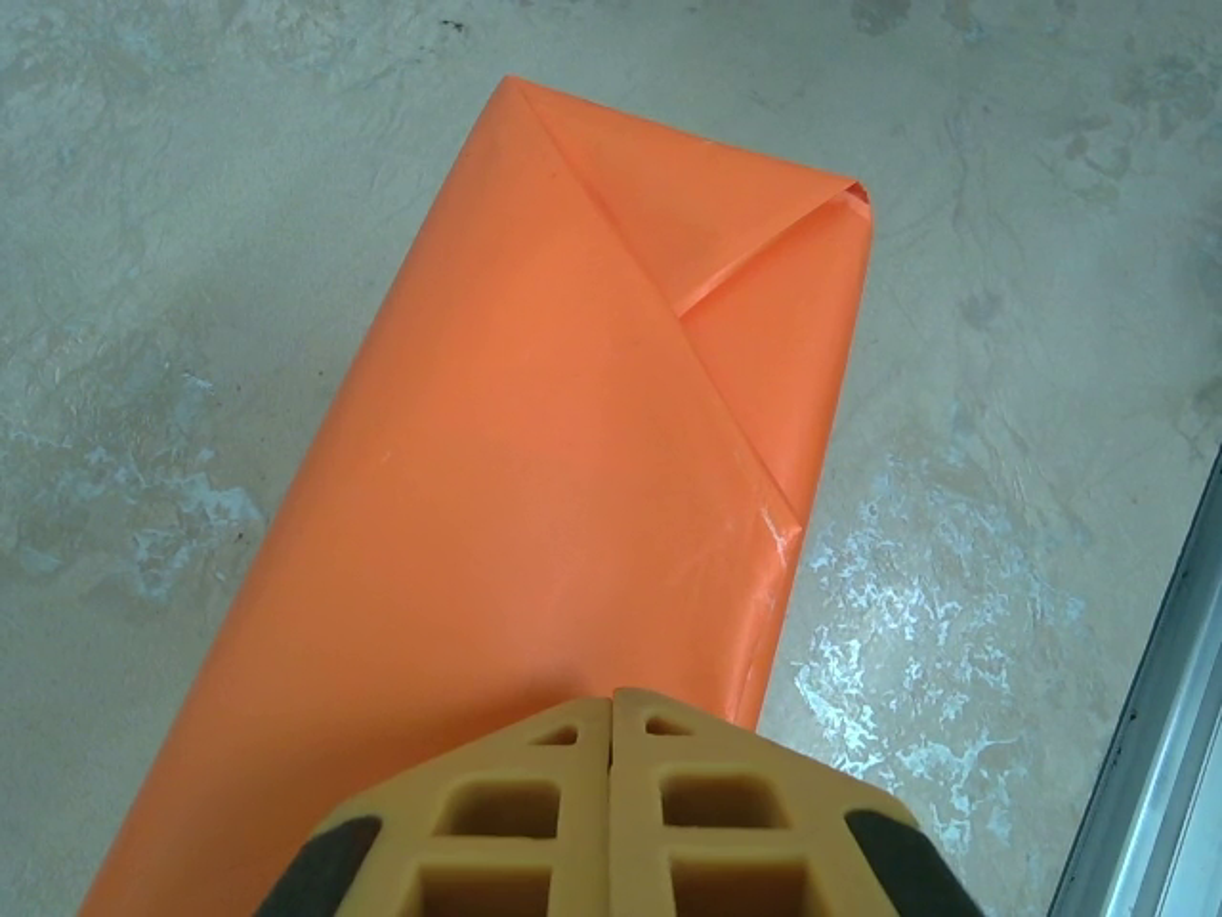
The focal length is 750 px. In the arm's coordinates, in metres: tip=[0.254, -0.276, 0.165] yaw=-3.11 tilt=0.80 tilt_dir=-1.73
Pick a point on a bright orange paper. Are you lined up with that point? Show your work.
Bright orange paper: pixel (545, 507)
Going straight down, the gripper lands at: (517, 711)
Gap right in the picture ≈ -0.009 m (measured in the arm's xy plane; from this camera angle, the point appears right of the landing spot)
Gap up in the picture ≈ 0.027 m
Picture right, in the arm's axes = (cos(yaw), sin(yaw)) = (cos(-3.11), sin(-3.11)) = (-1.000, -0.032)
Picture up, in the arm's axes = (-sin(yaw), cos(yaw)) = (0.032, -1.000)
Move = gap right * picture right + gap up * picture up = -0.009 * (-1.000, -0.032) + 0.027 * (0.032, -1.000) = (0.010, -0.027) m
Goal = tip + move = (0.254, -0.276) + (0.010, -0.027) = (0.264, -0.303) m
Length of the move = sqrt(0.010^2 + (-0.027)^2) = 0.029 m
Lined up (within 0.02 m)? 0.029 >= 0.02, so no
